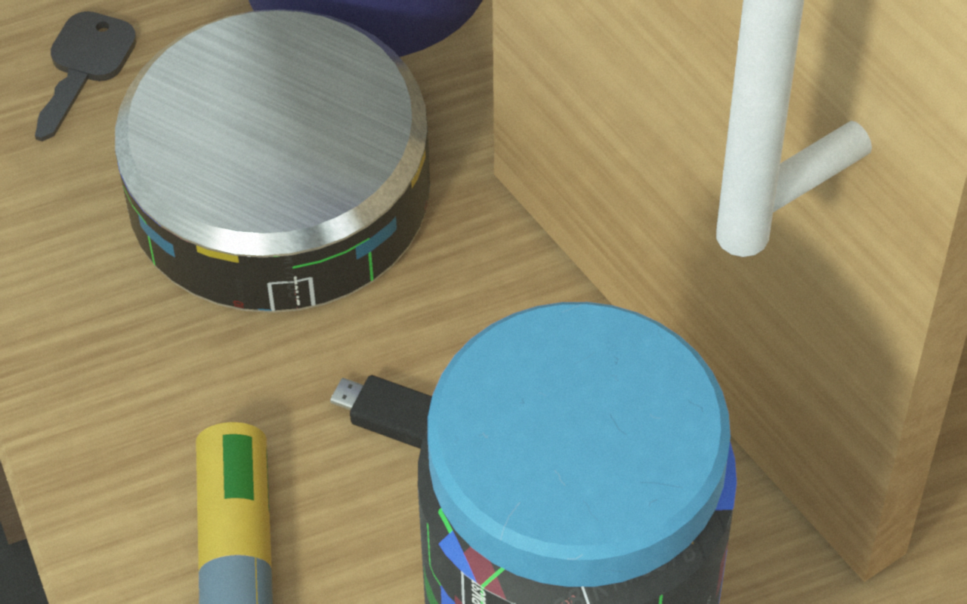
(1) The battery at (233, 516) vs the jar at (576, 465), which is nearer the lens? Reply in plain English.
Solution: Depth-wise, of the battery at (233, 516) and the jar at (576, 465), the nearer is the jar.
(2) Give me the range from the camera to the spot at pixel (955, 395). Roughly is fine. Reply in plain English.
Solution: From the viewpoint of this photo, the spot at pixel (955, 395) is 0.66m away.
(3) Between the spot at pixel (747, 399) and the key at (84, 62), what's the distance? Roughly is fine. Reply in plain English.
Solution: The spot at pixel (747, 399) and the key at (84, 62) sit about 0.23m from each other.
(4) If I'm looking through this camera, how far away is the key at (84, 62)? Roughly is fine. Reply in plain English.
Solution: The depth of the key at (84, 62) is 0.72m.
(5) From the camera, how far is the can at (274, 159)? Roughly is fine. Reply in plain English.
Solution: In this image, the depth of the can at (274, 159) is roughly 0.66m.
